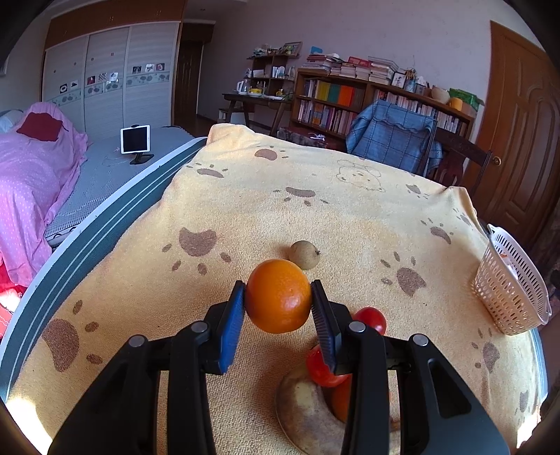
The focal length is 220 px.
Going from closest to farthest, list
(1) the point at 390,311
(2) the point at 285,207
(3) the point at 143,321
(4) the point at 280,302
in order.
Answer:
(4) the point at 280,302 < (3) the point at 143,321 < (1) the point at 390,311 < (2) the point at 285,207

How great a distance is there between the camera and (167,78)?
2.403 meters

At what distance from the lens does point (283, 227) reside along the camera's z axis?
23.3cm

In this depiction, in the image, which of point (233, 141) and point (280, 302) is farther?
point (233, 141)

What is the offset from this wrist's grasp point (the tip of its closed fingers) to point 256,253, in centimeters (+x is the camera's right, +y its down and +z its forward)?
(-2.0, -1.3, 7.3)

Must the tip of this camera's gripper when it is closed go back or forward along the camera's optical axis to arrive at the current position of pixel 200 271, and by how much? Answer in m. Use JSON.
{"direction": "forward", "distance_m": 0.047}

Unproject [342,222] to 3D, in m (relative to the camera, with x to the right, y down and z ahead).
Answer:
(0.077, -0.010, 0.250)

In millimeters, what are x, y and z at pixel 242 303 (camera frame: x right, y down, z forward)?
(-18, 38, 107)

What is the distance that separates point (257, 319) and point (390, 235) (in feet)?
0.715

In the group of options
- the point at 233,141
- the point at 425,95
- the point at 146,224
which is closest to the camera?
the point at 146,224

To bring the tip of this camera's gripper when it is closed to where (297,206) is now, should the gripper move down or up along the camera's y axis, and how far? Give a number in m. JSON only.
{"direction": "up", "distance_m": 0.064}

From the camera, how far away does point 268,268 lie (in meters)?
0.109

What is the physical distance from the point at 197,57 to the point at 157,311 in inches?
233.85

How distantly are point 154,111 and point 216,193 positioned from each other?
138.44 inches

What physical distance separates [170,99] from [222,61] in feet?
4.675

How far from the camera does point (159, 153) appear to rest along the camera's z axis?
4.131 ft

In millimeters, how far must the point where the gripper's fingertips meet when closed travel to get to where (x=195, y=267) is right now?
88

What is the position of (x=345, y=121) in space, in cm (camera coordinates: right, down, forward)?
(56.5, -92.0, 158.2)

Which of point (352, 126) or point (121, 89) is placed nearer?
point (352, 126)

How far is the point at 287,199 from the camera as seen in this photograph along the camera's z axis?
26.9cm

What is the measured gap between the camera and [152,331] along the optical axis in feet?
0.411

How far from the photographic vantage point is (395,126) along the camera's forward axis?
1073 millimetres

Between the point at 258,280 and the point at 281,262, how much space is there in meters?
0.016

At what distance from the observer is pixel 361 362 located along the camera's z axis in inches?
2.24

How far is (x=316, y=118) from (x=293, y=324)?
80.26 inches

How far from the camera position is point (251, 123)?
2870 millimetres

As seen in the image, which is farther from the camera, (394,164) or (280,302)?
(394,164)
